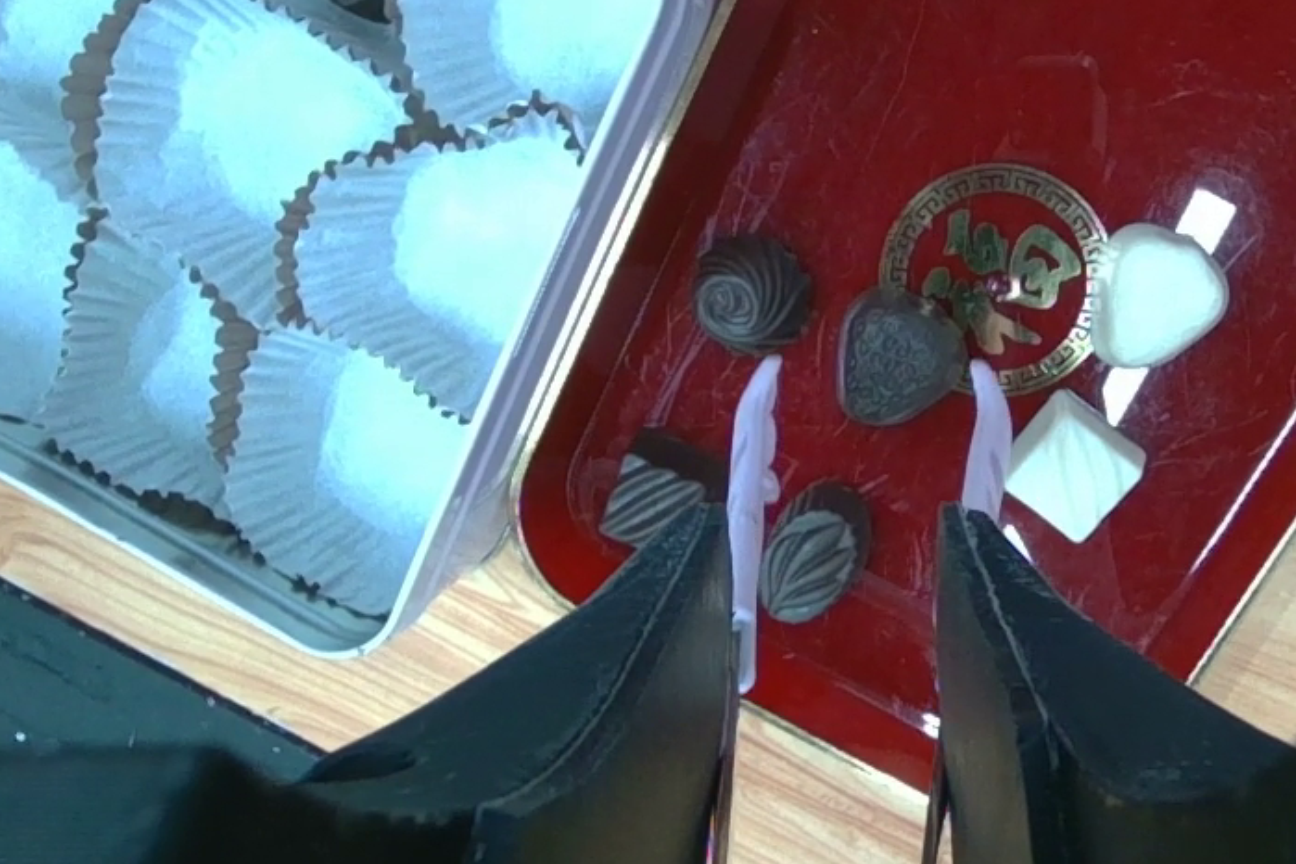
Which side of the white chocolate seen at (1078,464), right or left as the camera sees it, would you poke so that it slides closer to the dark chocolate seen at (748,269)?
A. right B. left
A
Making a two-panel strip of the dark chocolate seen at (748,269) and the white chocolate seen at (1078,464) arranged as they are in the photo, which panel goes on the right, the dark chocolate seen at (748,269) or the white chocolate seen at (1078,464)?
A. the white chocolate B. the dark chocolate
A
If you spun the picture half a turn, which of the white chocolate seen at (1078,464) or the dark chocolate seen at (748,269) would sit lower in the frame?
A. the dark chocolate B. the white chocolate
A
